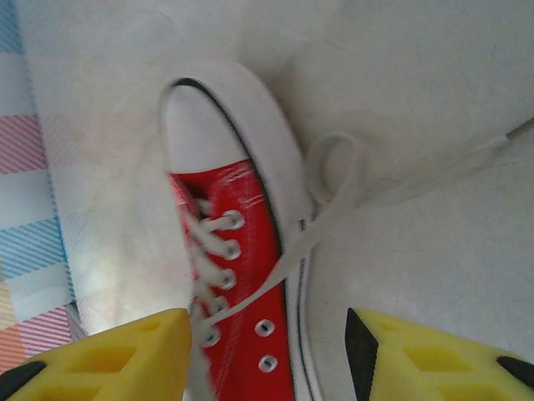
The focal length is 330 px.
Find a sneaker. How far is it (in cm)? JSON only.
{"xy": [234, 159], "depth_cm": 14.1}
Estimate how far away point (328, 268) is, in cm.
17.1
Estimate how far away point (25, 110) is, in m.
0.507
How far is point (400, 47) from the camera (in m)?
0.124
